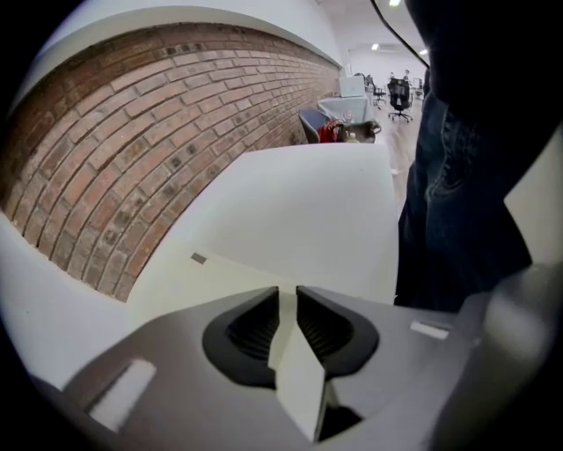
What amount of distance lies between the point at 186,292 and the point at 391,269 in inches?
14.90

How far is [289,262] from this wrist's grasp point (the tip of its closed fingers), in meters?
0.097

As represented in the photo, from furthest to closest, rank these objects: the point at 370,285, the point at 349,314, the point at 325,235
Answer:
the point at 325,235 > the point at 370,285 > the point at 349,314

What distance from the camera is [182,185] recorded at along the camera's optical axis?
402 millimetres

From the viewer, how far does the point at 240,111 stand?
52.3 cm

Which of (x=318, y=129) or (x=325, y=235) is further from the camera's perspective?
(x=318, y=129)

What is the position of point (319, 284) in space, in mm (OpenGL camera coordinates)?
(50, -87, -173)

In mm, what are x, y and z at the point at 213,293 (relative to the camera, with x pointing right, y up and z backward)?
(-130, -130, -210)

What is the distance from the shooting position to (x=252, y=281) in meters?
0.206

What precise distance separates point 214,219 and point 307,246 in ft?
0.866

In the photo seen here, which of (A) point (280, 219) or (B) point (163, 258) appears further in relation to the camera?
(B) point (163, 258)

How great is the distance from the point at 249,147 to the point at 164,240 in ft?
1.902

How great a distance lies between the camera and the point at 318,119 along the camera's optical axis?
83.7 centimetres

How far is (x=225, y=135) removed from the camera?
500 mm

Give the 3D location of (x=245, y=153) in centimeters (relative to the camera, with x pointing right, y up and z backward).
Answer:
(-18.3, 33.3, -57.9)

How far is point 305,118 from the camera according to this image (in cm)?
74.2

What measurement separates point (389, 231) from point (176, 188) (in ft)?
1.975

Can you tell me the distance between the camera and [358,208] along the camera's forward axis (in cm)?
22.4

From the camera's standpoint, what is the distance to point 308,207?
262 mm

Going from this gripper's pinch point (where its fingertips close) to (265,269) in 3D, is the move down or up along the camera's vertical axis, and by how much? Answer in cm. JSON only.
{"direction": "down", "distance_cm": 2.3}

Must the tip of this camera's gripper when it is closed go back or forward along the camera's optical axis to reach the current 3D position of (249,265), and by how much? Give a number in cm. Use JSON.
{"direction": "forward", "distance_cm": 11.6}

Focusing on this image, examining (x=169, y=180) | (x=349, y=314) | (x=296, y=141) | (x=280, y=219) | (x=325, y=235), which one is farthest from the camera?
(x=296, y=141)

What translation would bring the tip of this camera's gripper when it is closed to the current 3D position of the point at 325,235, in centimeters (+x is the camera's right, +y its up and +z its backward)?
(6.2, 3.3, -10.5)

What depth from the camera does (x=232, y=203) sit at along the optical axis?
13.94 inches

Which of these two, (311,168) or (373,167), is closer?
(373,167)

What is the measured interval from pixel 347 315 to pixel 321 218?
0.191 meters

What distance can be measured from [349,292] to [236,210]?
0.992 ft
